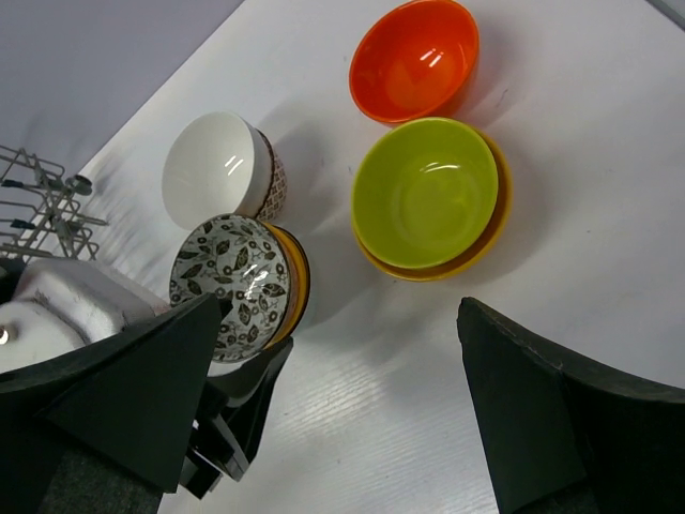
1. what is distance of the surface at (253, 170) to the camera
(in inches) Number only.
14.1
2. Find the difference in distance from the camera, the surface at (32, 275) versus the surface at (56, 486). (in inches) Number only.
1.9
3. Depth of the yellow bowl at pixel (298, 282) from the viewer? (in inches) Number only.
13.0
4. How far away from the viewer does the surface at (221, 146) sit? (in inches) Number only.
16.2
